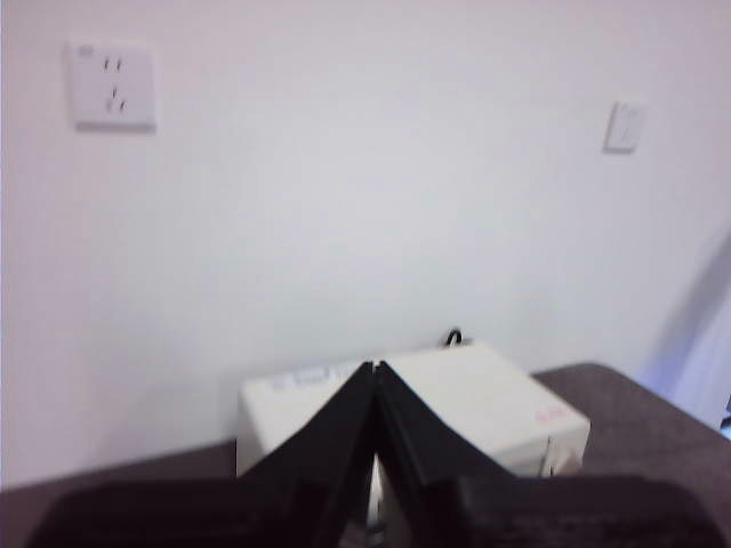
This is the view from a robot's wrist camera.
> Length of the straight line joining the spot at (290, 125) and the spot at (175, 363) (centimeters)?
38.4
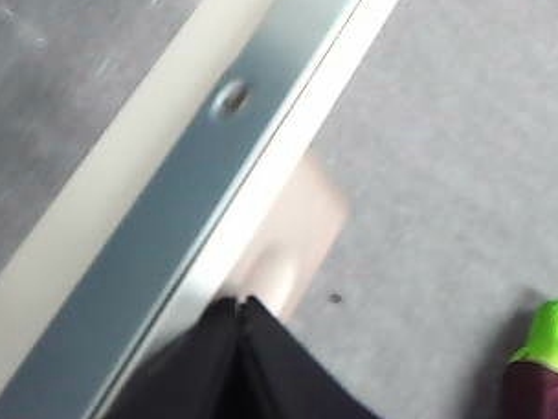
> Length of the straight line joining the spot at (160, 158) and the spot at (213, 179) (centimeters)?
2.3
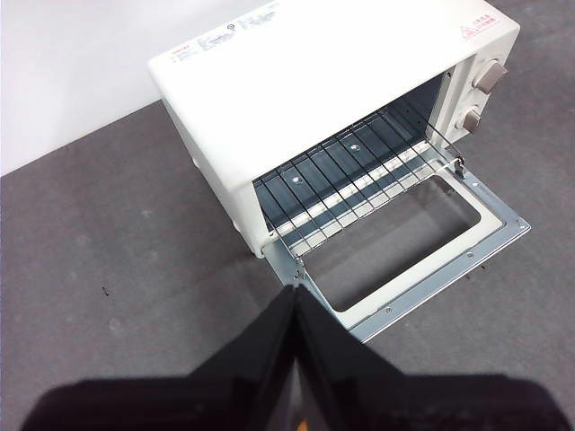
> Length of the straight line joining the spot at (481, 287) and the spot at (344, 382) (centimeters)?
51.5
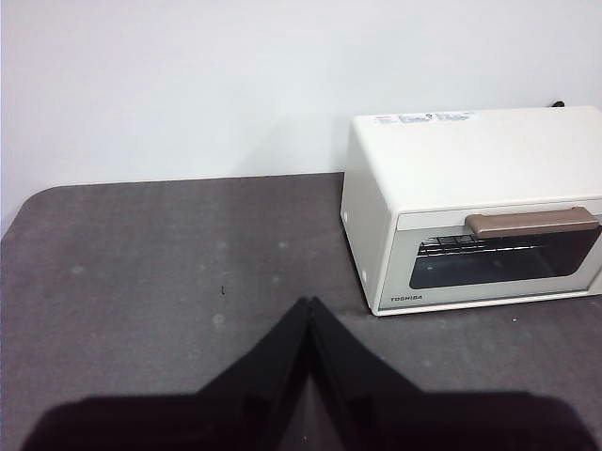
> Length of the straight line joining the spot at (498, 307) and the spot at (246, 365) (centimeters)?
59.5
